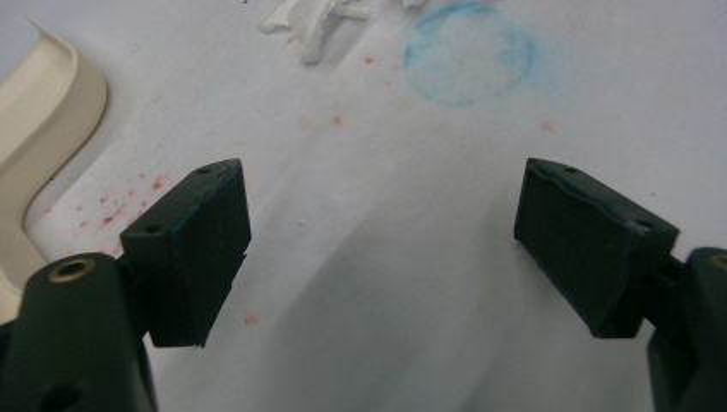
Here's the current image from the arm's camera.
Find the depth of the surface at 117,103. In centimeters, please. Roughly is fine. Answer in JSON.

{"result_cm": 18}

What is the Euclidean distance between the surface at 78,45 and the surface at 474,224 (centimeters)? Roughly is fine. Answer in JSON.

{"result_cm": 24}

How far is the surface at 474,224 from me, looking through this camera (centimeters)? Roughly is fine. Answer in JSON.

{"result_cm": 11}

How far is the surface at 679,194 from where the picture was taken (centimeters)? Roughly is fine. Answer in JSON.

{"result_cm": 10}

